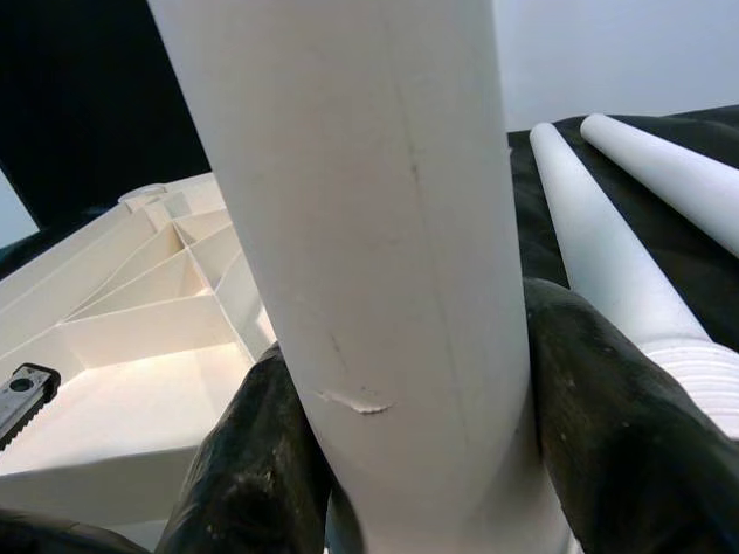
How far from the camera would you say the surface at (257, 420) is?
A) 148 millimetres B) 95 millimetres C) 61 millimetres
C
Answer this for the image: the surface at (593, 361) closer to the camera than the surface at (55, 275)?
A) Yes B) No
A
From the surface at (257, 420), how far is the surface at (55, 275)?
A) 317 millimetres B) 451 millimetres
A
